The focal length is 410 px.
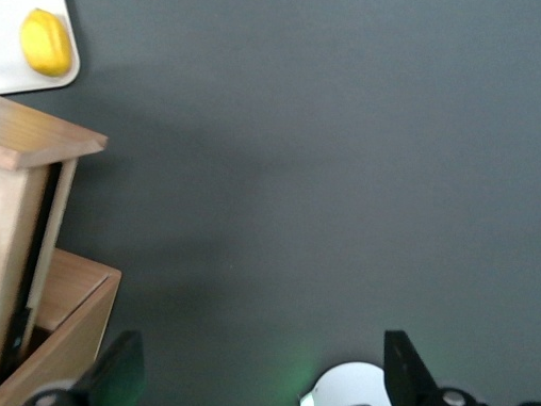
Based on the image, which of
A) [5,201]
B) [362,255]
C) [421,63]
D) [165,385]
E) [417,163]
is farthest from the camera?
[165,385]

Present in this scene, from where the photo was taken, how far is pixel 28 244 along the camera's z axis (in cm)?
38.8

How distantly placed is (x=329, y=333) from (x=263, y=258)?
7.03 inches

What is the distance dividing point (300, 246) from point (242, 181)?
0.141 meters

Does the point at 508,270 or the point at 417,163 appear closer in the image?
the point at 417,163

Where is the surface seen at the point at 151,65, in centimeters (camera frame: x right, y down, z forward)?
(-16.9, -19.6, 58.6)

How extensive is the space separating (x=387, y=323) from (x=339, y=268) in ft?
0.445

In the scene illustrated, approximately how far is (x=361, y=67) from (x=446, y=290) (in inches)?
15.43

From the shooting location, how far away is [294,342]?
2.328ft

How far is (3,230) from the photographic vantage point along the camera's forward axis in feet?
1.167

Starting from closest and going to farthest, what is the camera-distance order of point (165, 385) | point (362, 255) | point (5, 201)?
point (5, 201) < point (362, 255) < point (165, 385)

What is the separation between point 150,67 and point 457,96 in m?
0.448

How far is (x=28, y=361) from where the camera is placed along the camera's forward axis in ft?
1.451

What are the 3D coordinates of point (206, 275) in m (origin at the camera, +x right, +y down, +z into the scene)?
(-0.105, 0.118, 0.676)

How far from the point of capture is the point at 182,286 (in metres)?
0.682

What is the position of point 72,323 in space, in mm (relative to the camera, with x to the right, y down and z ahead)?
(-253, 154, 533)

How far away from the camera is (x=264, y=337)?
70.7 cm

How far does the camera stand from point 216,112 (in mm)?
604

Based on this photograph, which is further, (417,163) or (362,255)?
(362,255)

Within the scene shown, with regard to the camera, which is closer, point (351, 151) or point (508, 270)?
point (351, 151)

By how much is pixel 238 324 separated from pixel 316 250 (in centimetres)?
18.7

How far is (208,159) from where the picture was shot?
0.623 m

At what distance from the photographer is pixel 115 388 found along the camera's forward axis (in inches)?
4.73
